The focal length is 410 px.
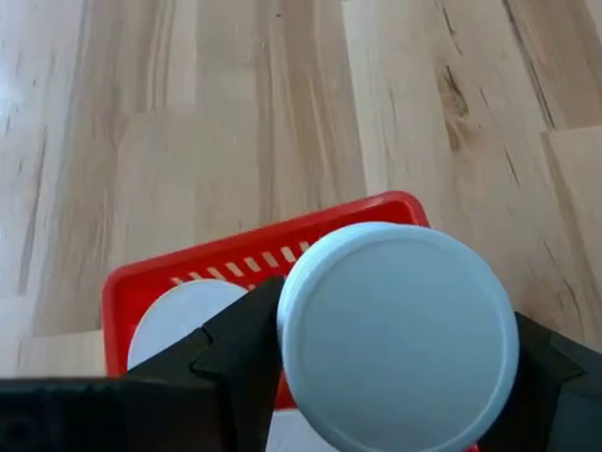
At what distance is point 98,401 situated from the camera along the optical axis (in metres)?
0.04

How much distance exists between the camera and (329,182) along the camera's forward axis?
0.20 m

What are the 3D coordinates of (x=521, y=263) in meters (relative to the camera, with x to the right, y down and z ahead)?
(0.099, 0.017, 0.176)

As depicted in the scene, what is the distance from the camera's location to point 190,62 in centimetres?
24.3

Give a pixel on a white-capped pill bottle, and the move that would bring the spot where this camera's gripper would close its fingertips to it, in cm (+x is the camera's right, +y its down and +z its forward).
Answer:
(396, 333), offset (-0.4, -0.4, -4.7)

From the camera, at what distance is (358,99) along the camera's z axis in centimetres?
21.6

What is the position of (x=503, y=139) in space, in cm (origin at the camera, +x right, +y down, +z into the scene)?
(10.1, -4.3, 19.5)

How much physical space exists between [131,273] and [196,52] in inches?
6.18

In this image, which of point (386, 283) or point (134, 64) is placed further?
point (134, 64)

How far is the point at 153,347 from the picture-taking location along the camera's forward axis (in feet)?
0.40

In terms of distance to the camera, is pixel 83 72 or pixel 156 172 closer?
pixel 156 172

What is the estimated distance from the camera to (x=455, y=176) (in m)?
0.19

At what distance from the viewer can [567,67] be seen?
0.20 metres

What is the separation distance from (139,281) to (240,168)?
9.0 cm

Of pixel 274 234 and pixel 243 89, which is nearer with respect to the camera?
pixel 274 234

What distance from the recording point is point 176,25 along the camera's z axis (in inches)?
10.02

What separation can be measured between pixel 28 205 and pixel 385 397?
0.777 ft

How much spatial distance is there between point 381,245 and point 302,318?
17 mm
